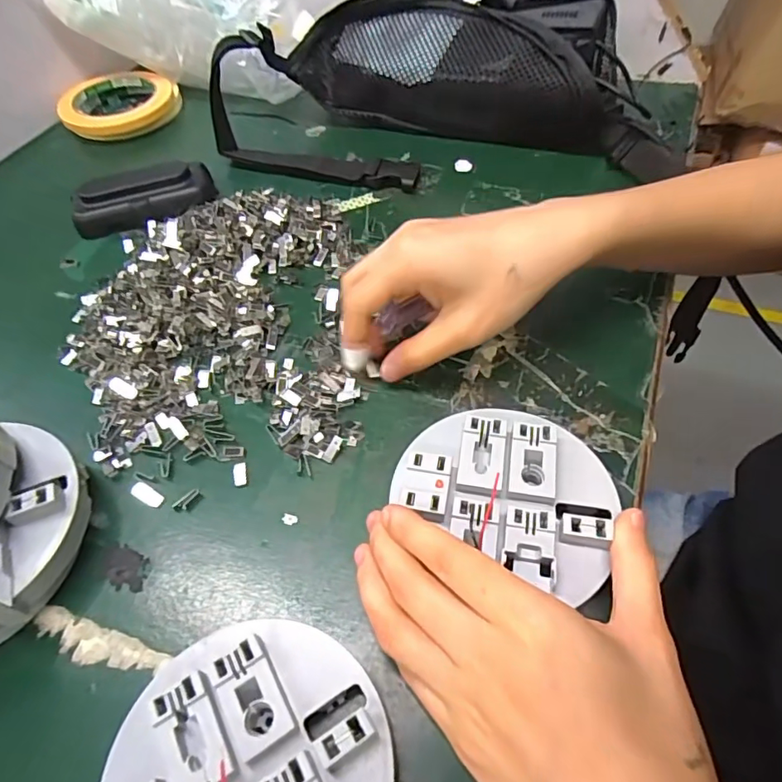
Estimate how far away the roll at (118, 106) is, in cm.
51.7
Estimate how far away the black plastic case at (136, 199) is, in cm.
41.1
